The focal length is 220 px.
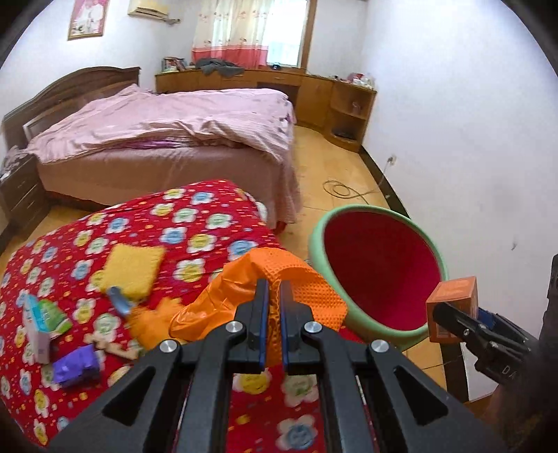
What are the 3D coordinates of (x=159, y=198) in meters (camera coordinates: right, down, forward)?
(-0.215, -0.059, 0.351)

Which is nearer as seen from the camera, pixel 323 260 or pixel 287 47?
pixel 323 260

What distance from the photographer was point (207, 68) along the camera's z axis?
233.6 centimetres

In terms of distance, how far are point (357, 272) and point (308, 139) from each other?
7.604 feet

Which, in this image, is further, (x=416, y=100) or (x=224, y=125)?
(x=416, y=100)

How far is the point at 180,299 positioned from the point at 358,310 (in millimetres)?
199

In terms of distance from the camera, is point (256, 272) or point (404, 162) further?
point (404, 162)

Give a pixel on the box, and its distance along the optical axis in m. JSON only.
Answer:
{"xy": [452, 291], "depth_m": 0.129}

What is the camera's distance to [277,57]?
8.428 ft

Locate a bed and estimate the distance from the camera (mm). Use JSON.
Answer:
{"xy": [167, 139], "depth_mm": 802}

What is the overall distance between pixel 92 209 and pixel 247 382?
1.463 m

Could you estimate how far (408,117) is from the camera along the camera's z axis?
1239mm

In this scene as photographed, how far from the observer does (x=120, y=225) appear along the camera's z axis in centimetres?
28.9

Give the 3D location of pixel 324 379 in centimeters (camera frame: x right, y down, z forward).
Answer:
(1.5, 4.6, 5.4)

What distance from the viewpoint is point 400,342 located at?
204mm

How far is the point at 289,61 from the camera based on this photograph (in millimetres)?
2608

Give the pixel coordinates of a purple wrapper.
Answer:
(76,366)

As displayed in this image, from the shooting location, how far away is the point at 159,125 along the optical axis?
0.807 metres

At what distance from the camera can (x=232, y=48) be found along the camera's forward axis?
7.714 ft

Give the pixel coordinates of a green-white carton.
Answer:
[42, 316]

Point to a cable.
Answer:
(341,189)

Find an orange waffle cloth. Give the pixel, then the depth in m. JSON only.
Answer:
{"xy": [307, 279], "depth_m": 0.132}

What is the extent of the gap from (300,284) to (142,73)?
3.599 meters
